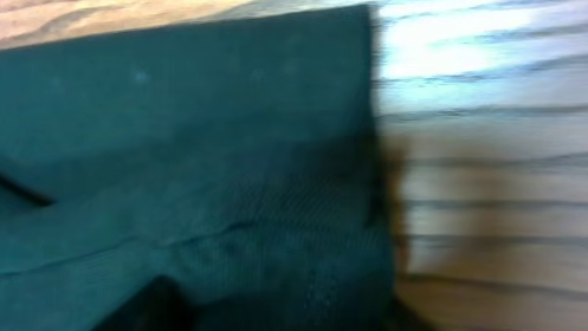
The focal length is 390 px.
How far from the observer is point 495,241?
0.304ft

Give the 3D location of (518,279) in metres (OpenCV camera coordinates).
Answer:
(0.051, 0.026, 0.091)

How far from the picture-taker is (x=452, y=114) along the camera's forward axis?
0.09 meters

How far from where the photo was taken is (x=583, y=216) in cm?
8.8

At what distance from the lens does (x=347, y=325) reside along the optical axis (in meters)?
0.09

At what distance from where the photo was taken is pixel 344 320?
87mm

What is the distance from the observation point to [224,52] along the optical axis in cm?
10.3

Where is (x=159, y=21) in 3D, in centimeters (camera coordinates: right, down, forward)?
(-4.2, -4.5, 11.6)

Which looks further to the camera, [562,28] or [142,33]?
[142,33]

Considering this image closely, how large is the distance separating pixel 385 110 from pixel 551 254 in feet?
0.16

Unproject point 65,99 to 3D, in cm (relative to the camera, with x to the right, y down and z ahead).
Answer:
(-7.4, -2.1, 11.8)

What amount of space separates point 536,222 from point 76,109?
0.430 ft

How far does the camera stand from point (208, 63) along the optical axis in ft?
0.34

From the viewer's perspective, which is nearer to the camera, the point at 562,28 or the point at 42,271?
the point at 562,28

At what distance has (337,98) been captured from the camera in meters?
0.10

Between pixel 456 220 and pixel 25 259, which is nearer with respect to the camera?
pixel 456 220

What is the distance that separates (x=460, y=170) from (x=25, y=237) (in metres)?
0.13

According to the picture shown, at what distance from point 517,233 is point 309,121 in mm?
54

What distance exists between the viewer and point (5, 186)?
0.13m

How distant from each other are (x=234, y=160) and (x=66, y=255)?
0.215ft

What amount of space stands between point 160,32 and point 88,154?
1.79 inches
